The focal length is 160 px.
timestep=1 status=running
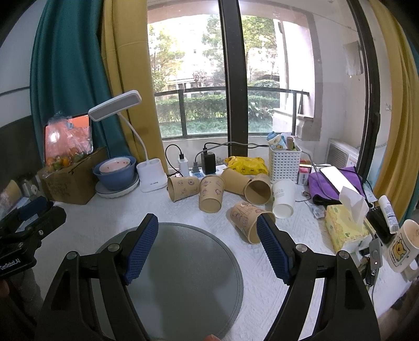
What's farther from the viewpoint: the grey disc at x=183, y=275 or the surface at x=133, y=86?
The surface at x=133, y=86
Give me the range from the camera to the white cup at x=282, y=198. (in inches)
About 12.8 in
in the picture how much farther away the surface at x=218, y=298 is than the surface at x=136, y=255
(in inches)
About 4.8 in
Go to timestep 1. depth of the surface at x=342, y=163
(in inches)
About 58.0 in
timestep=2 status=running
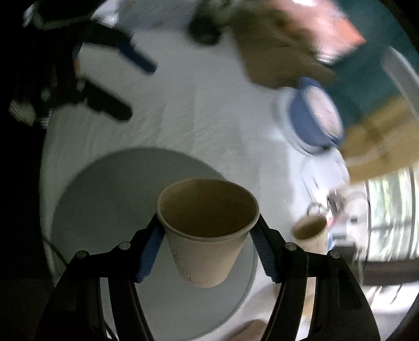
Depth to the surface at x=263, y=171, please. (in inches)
About 10.1 in
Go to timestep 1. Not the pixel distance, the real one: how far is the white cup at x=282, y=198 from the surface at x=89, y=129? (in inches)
About 27.0 in
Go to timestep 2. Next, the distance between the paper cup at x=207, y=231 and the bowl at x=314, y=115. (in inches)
About 10.3 in
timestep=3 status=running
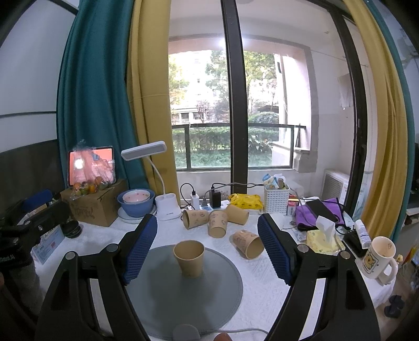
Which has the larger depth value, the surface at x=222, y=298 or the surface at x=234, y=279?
The surface at x=234, y=279
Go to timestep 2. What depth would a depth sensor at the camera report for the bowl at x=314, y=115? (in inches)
About 9.1 in
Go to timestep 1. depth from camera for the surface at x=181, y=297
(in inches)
About 7.6 in
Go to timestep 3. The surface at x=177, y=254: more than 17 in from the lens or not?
No
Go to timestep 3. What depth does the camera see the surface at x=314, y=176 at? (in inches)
About 74.0 in
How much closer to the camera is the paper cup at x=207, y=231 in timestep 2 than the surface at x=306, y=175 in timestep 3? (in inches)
69.4 in
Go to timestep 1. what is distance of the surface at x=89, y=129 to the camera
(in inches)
About 19.1 in
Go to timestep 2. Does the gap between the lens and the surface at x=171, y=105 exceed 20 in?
No
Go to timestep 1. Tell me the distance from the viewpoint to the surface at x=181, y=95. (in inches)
About 67.7 in
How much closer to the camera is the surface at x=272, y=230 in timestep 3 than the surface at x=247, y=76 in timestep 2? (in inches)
7.8 in
